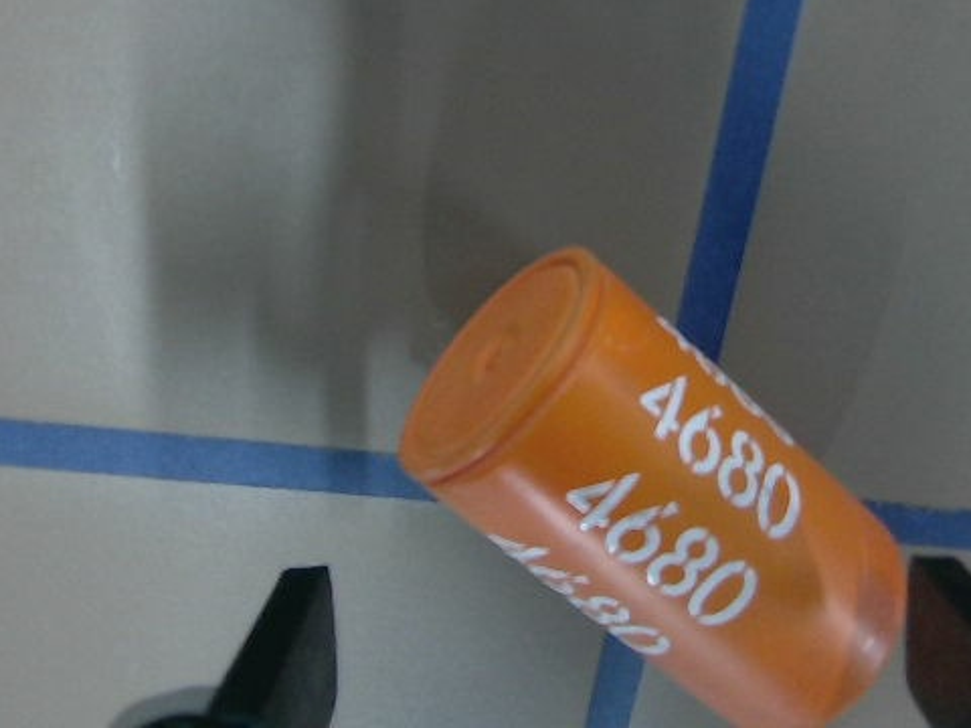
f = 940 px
1. Is the orange cylinder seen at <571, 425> left or right of the gripper, and by how much, in centimetres?
left: 0.8 cm
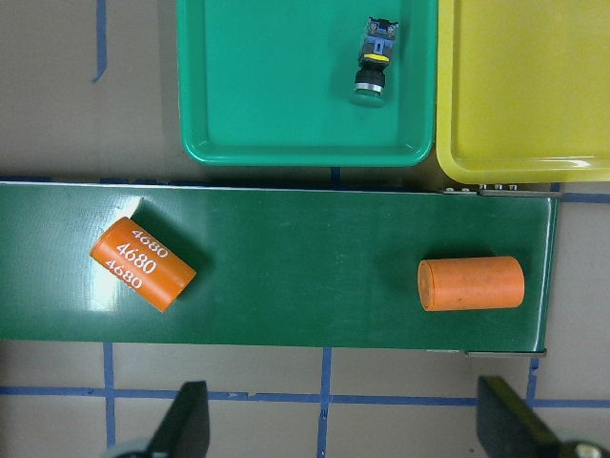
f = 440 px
2. Is the orange cylinder seen at <126, 248> left or right of the gripper, and by how much, in centimetres?
left: 17.1 cm
